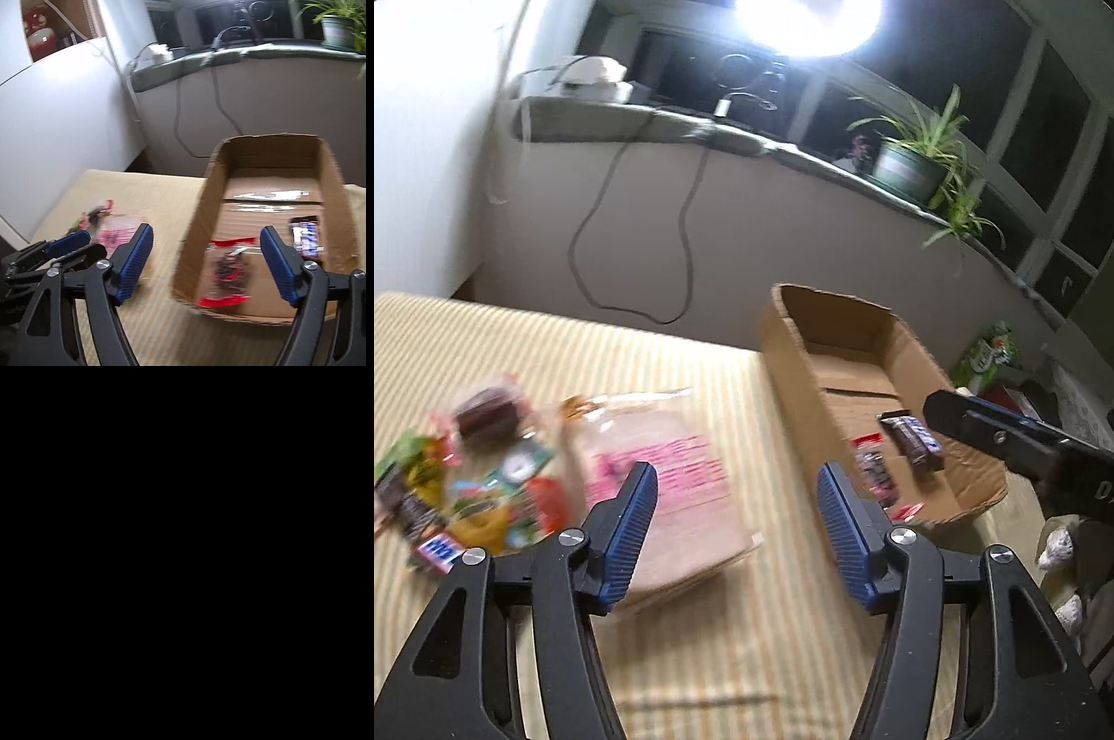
* **the blue-and-brown chocolate bar at <305, 235> distance from viewpoint:** 17.2 cm
* **far object the spot at <220, 48> vs the spot at <324, 225>:** The spot at <220, 48>
* **less depth (the open cardboard box at <200, 209> vs the spot at <269, 55>):** The open cardboard box at <200, 209>
* **sensor-to-spot at <175, 62> distance:** 50.0 cm
* **greater camera distance (the spot at <225, 136>, the spot at <116, 267>):** The spot at <225, 136>
* **the blue-and-brown chocolate bar at <305, 235> to the open cardboard box at <200, 209> dist:** 13.1 cm
